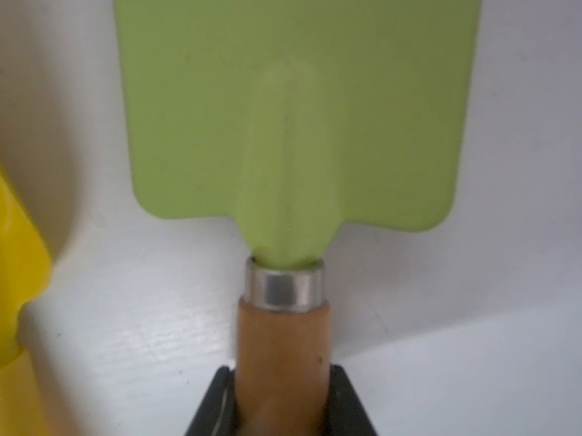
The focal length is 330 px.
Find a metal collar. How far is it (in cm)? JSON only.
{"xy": [282, 290], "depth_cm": 7.2}
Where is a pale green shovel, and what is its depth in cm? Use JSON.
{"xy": [298, 52], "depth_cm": 7.1}
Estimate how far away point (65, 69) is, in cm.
8.2
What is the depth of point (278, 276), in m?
0.07
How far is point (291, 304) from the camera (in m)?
0.07
